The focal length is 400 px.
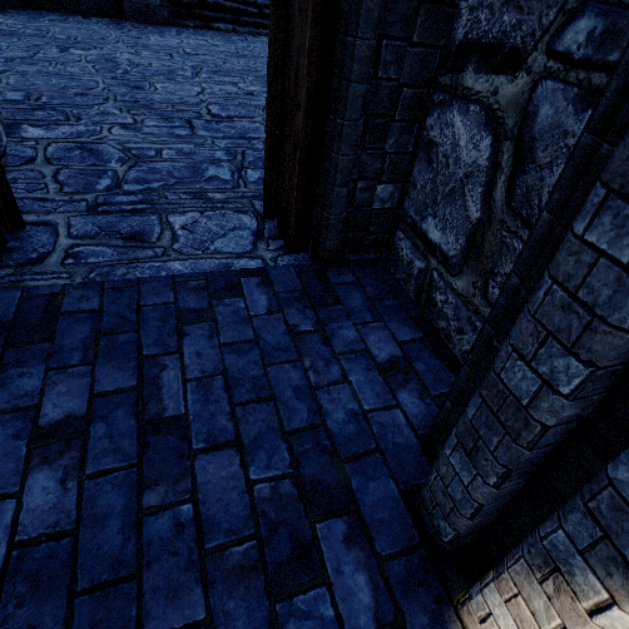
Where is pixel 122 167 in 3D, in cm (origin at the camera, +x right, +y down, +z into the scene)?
(-164, -127, 348)

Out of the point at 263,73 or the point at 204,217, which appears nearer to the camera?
the point at 204,217

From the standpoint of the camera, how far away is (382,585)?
1343 millimetres

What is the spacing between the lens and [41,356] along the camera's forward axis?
1.90 m

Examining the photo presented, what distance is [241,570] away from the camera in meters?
1.34

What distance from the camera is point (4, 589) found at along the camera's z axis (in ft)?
4.10

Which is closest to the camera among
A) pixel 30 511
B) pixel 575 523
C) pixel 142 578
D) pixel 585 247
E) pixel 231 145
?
pixel 585 247

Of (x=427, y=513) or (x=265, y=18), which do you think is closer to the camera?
(x=427, y=513)

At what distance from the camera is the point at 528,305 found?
36.6 inches

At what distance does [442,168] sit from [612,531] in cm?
179

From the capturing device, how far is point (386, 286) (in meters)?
2.61

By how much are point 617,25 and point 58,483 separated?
2414 millimetres

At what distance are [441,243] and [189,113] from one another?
3.99m

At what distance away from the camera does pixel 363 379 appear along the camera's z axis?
6.56 ft

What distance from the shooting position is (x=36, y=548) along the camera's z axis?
1335 mm

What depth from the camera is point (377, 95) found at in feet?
7.09

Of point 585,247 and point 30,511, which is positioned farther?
point 30,511

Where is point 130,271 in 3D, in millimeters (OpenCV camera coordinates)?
(-1087, -262, 2431)

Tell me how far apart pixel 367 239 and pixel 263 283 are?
826mm

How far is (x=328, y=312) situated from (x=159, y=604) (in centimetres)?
151

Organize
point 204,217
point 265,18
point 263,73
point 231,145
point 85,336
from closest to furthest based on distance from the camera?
point 85,336
point 204,217
point 231,145
point 263,73
point 265,18

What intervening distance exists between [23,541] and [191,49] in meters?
8.93

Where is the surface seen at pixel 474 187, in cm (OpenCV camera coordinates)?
(77, -62, 188)
